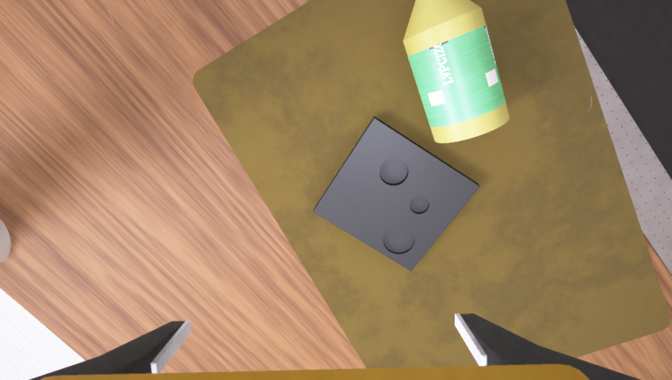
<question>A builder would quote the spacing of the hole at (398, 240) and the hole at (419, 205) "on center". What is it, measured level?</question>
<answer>Approx. 2 inches</answer>
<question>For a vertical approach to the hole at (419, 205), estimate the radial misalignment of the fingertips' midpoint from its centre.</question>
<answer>Approx. 3 inches</answer>
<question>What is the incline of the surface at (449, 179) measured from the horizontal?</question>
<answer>Approx. 0°</answer>
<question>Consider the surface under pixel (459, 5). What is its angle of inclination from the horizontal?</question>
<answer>Approx. 44°</answer>
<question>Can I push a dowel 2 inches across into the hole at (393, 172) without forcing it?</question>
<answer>No</answer>
